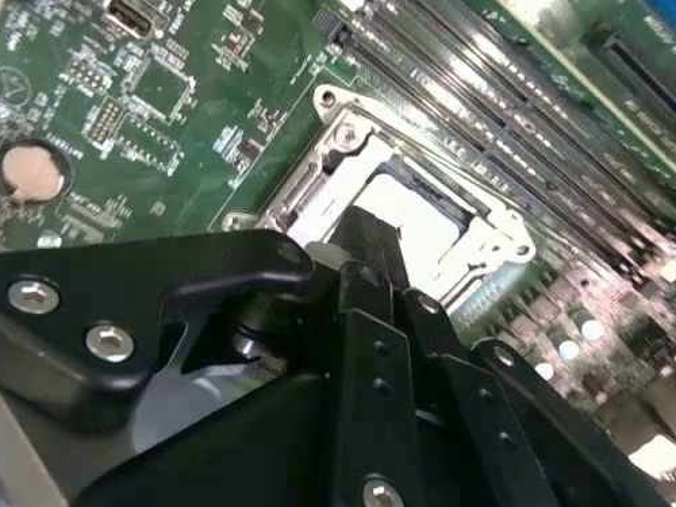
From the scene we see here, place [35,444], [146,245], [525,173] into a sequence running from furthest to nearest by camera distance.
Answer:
[525,173]
[146,245]
[35,444]

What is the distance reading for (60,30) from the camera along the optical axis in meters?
0.167

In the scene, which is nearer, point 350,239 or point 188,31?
point 350,239

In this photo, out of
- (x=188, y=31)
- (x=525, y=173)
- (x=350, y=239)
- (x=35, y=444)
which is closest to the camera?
(x=35, y=444)

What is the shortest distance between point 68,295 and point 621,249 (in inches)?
7.79

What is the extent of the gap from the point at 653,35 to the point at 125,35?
0.171 m

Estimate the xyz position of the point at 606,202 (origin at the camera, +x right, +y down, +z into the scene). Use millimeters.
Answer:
(100, -19, 200)

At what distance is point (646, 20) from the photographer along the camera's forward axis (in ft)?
0.573

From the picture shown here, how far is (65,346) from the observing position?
65mm

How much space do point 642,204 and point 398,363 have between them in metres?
0.154

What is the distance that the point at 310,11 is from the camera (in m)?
0.169

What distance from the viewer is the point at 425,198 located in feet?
0.630

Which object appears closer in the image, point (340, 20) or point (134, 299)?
point (134, 299)

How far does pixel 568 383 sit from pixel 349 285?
16.8 centimetres

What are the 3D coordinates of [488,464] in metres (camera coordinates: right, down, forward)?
(0.022, 0.030, 0.076)

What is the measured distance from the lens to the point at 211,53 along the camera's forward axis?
173 millimetres

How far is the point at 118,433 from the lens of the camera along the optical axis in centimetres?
7.0

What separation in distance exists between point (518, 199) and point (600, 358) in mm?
90

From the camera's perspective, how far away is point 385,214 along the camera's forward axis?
0.192m

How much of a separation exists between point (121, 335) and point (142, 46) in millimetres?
130

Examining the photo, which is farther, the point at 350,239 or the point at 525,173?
the point at 525,173

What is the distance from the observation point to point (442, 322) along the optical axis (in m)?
0.124

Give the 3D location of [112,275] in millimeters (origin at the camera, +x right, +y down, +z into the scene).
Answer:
(-35, 3, 81)
